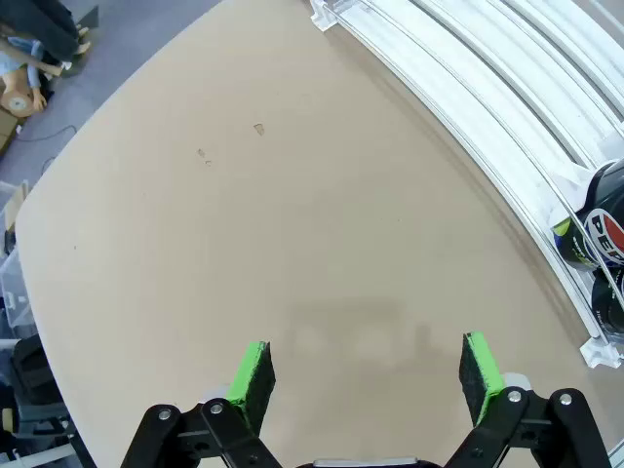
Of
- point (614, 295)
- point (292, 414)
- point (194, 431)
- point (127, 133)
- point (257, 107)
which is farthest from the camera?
point (127, 133)

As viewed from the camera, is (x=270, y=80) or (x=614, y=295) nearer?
(x=614, y=295)

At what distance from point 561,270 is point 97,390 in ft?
1.440

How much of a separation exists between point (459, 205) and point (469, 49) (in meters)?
0.137

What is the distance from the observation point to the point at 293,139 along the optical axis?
0.910ft

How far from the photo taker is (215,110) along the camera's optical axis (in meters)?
0.301

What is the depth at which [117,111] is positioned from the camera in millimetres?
339

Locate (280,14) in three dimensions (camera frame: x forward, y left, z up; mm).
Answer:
(300, 37, 238)

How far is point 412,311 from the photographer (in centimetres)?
24.1

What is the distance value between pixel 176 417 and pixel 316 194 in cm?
20.2

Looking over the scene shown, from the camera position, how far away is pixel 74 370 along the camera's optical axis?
1.036 feet

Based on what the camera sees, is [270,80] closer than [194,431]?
No

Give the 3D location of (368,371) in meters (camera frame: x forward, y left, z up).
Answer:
(0.244, -0.037, -0.088)

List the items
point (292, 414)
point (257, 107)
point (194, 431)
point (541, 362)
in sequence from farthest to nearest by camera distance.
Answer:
point (257, 107) > point (292, 414) > point (541, 362) > point (194, 431)

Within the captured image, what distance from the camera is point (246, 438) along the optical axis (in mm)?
85

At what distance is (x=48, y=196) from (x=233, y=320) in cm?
31.8

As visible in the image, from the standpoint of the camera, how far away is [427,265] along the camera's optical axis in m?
0.242

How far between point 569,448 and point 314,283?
20.6 centimetres

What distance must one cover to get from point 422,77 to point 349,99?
0.063 metres

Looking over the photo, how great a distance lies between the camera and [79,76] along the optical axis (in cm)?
176.3

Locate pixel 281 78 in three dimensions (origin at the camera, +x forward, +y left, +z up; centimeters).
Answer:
(28.8, 3.2, 15.3)

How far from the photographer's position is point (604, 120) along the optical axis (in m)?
0.207

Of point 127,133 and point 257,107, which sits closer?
point 257,107
